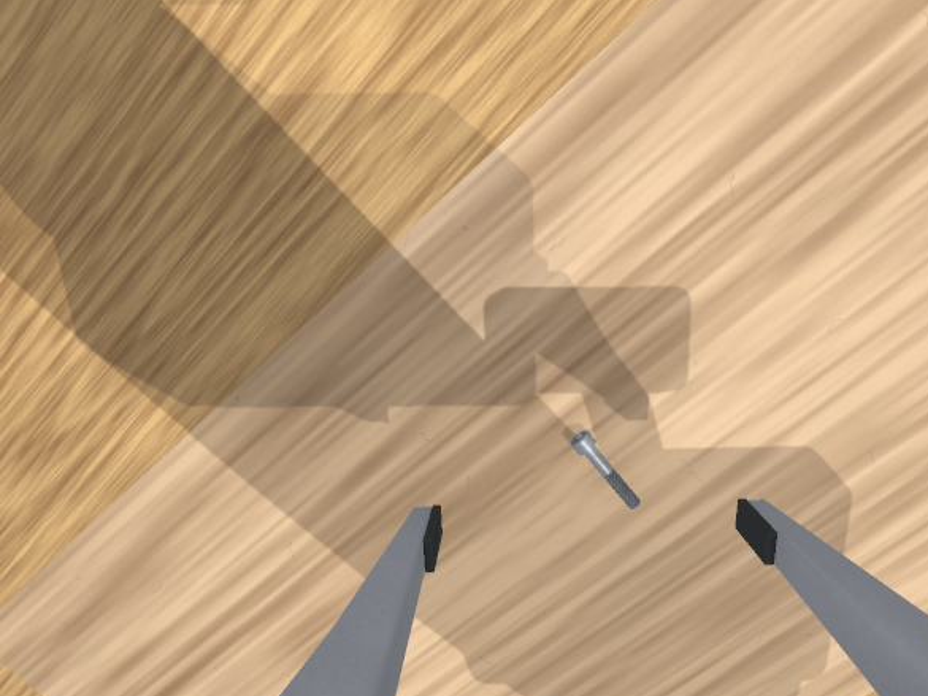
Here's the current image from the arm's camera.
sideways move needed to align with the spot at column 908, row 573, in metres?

right 0.105

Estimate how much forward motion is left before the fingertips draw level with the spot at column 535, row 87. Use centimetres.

3.7

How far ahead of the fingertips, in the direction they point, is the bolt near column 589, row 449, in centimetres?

2.9

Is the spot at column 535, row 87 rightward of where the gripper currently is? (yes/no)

no

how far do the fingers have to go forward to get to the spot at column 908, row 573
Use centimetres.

3.2

